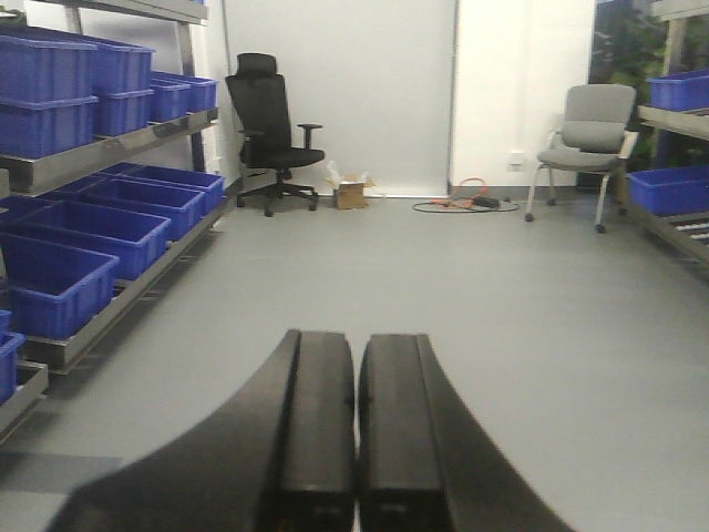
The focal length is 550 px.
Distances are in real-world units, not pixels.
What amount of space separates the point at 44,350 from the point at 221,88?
2503mm

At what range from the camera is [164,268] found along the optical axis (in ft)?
7.782

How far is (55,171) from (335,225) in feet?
6.675

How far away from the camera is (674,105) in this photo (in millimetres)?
2691

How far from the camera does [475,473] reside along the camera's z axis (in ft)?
0.246

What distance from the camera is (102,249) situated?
2.058 meters

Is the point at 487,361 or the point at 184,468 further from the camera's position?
the point at 487,361

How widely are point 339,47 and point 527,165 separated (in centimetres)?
157.2

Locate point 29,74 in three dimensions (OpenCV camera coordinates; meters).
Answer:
(-0.816, -0.433, 1.415)

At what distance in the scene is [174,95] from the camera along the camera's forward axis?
2.557 meters

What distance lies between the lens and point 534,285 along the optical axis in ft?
8.179

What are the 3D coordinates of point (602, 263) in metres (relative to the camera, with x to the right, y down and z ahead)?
(1.285, 0.107, 2.736)

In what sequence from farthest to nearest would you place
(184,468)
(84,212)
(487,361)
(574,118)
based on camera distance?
(574,118)
(84,212)
(487,361)
(184,468)

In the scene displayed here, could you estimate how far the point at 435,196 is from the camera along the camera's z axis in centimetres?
402.9

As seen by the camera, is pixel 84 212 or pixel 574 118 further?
pixel 574 118

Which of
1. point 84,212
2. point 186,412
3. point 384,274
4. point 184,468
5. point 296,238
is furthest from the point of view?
point 296,238

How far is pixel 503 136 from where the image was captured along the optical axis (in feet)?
12.614

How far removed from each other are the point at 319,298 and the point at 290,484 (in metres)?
2.323

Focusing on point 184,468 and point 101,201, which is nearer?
point 184,468

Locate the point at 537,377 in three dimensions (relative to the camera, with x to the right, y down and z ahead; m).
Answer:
(0.629, 0.442, 1.782)

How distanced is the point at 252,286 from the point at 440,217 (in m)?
1.516

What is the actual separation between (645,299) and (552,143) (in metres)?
1.696

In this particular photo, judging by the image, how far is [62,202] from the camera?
226.4 cm
